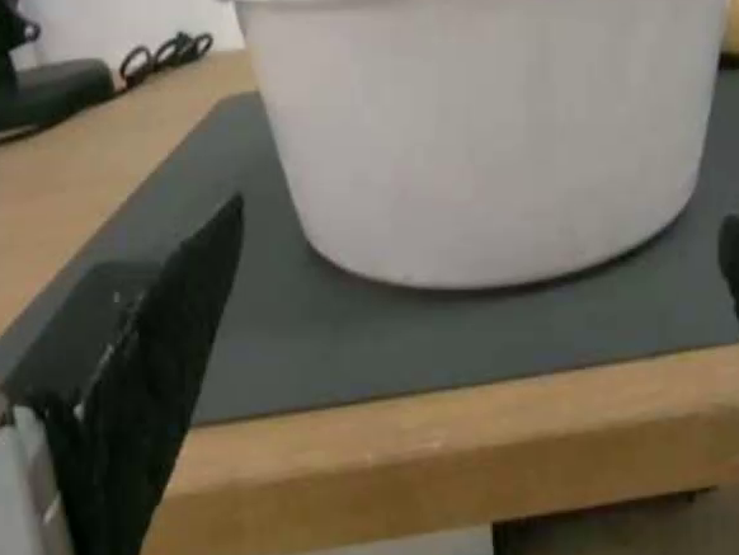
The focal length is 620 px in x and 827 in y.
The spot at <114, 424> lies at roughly 0.089 m from the camera.
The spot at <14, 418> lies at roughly 0.083 m from the camera.
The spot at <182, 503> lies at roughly 0.206 m from the camera.
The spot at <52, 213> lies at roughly 0.403 m from the camera.
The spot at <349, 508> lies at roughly 0.204 m from the camera.
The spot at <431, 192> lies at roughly 0.217 m from the camera.
